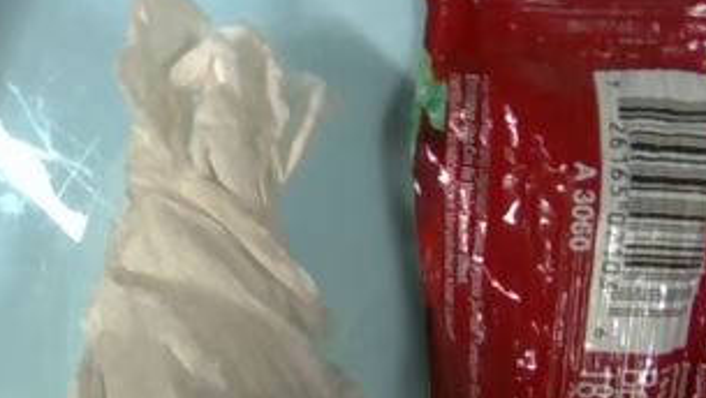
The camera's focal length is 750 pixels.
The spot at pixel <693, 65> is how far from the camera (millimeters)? 98 millimeters
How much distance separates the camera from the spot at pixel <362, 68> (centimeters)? 10.2 centimeters
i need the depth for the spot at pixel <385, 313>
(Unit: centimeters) 10.8 centimeters
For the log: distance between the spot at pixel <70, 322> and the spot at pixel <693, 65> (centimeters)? 9.0 centimeters
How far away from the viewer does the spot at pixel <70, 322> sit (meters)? 0.110 meters
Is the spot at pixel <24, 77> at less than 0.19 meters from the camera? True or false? True
